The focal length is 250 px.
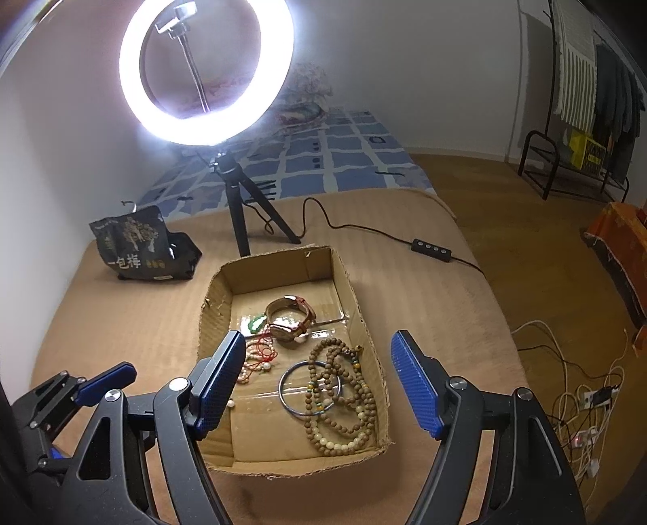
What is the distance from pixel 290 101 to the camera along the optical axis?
33.82 inches

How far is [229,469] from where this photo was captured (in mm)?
153

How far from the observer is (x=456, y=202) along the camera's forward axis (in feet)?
3.515

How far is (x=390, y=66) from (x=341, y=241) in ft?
4.451

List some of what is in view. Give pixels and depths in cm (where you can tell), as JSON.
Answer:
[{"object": "blue bangle", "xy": [289, 397]}, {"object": "wooden bead string", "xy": [343, 395]}, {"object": "cardboard box", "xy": [214, 299], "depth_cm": 30.7}]

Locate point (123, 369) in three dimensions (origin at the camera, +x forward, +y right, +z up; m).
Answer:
(0.132, -0.144, -0.075)

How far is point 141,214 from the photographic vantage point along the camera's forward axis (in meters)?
0.323

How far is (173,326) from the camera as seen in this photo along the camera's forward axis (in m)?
0.338

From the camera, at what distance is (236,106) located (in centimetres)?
23.5

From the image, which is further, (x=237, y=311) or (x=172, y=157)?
(x=172, y=157)

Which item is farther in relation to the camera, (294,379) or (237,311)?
(237,311)

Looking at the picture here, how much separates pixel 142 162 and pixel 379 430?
1.143 meters

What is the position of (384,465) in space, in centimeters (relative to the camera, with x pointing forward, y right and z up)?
(18.9, 6.8, -20.2)

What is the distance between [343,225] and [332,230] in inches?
0.91

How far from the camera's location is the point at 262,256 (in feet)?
1.084

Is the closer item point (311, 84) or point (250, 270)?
point (250, 270)

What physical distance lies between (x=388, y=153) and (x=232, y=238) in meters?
0.571

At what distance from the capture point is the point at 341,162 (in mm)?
695
